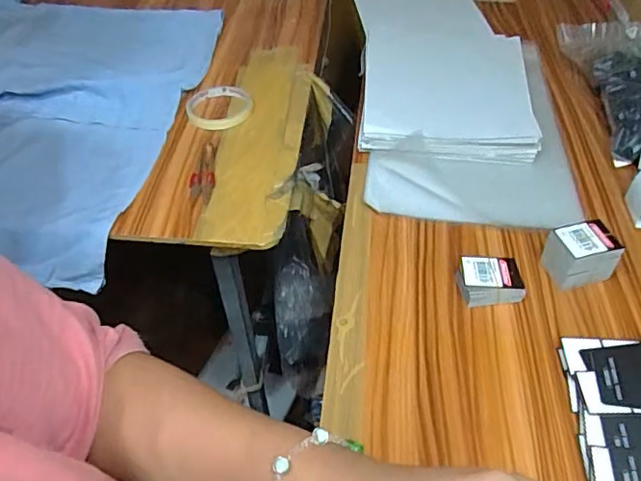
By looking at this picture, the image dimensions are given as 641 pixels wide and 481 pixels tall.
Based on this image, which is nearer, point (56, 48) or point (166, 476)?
point (166, 476)

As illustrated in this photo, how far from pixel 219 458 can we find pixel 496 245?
1.232 ft

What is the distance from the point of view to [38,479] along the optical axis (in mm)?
215

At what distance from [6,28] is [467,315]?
2.901 feet

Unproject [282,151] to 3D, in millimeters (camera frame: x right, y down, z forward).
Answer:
(-46, -109, 652)

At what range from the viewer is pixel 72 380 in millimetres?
299

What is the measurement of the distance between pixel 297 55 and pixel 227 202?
0.34 metres

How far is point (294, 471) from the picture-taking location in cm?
23.5

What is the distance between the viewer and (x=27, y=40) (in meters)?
0.86

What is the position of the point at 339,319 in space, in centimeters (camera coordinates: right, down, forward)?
(1.7, 7.3, 48.8)

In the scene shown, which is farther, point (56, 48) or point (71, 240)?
point (56, 48)

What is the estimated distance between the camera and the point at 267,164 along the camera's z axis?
0.63m

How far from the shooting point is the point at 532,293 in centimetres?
50.6

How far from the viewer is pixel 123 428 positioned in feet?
0.97

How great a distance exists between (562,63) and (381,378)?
57.7 cm

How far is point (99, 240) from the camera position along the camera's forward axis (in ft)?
1.86

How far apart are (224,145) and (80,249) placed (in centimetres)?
21.1

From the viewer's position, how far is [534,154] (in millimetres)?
626

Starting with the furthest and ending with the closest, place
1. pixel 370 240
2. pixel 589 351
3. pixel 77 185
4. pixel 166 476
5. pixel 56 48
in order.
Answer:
pixel 56 48, pixel 77 185, pixel 370 240, pixel 589 351, pixel 166 476

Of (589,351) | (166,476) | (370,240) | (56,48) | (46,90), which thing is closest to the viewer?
(166,476)

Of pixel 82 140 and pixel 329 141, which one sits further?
pixel 329 141

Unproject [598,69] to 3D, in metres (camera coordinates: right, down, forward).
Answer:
(0.377, -0.232, 0.724)

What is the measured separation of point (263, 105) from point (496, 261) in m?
0.39
